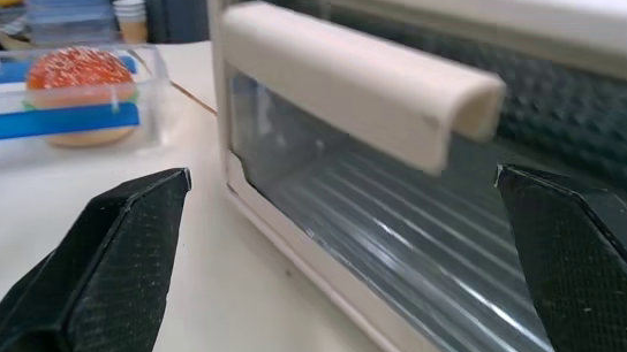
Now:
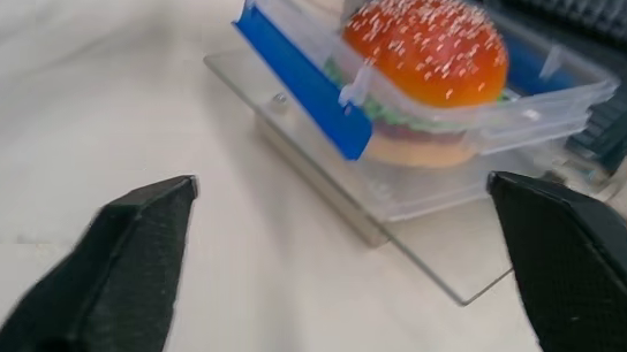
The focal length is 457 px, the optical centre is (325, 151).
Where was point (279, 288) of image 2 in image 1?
out of view
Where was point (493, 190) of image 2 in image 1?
on the gripper
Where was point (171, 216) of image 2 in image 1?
on the gripper
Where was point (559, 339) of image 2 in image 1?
on the gripper
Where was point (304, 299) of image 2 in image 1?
out of view
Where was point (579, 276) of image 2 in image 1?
on the gripper
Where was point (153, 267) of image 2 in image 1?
on the gripper
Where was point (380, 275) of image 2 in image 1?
out of view
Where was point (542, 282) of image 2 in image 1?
on the gripper
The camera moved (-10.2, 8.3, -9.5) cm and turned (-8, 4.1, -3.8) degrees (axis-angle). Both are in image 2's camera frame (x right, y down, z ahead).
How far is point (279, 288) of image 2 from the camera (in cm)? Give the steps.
Match in image 1: out of view, so can't triangulate
Depth ≈ 21.9 cm
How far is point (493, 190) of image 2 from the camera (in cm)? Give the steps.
Match in image 1: it moves with the camera, so can't triangulate
Depth ≈ 10.1 cm
